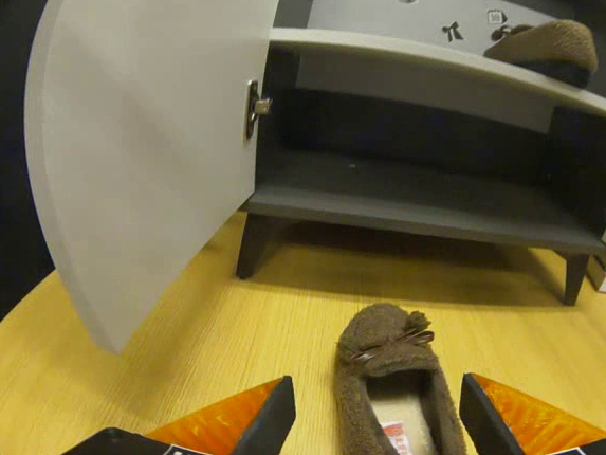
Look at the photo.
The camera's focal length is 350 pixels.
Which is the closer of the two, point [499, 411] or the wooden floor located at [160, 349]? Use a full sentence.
In the comparison between point [499, 411] and the wooden floor located at [160, 349], the closer to the camera is point [499, 411].
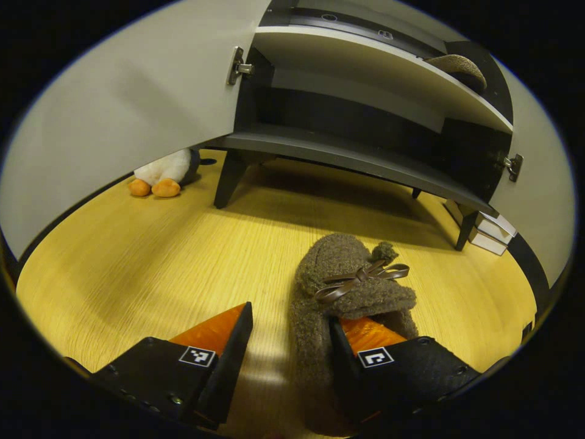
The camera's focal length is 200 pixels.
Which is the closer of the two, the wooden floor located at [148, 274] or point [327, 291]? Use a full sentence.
In the comparison between the wooden floor located at [148, 274] and point [327, 291], the closer to the camera is point [327, 291].
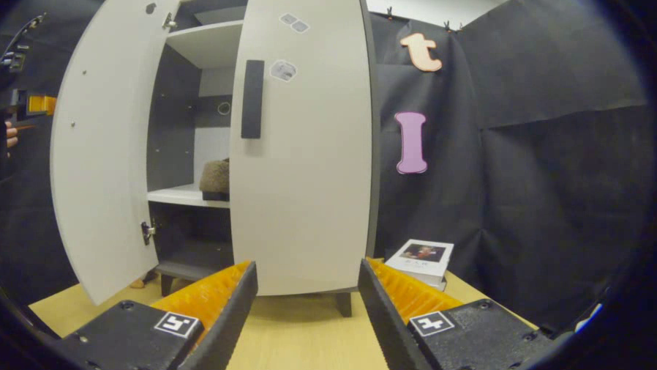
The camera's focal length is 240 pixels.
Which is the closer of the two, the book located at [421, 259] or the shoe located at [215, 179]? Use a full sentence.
In the comparison between the book located at [421, 259] and the shoe located at [215, 179], the closer to the camera is the shoe.
